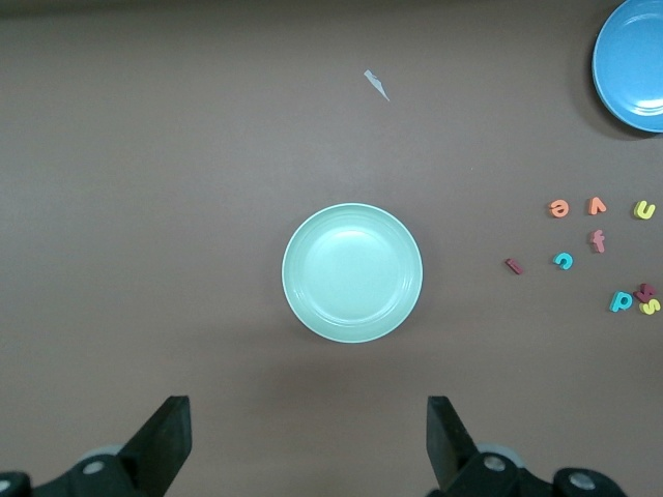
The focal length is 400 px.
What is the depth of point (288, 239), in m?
0.586
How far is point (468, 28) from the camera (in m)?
0.572
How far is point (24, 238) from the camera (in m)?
0.582
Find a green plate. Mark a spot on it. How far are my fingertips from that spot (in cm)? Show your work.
Where the fingertips would meet: at (309, 404), depth ≈ 16.4 cm
Green plate: at (353, 273), depth ≈ 58.4 cm
Forward = object depth - fingertip depth = 58.4 - 16.4 = 42.0 cm
Right of the fingertips ≈ 3.8 cm
Down from the fingertips ≈ -3.2 cm
Straight-line distance = √(forward² + right² + down²) = √(42.0² + 3.8² + (-3.2)²) = 42.3 cm
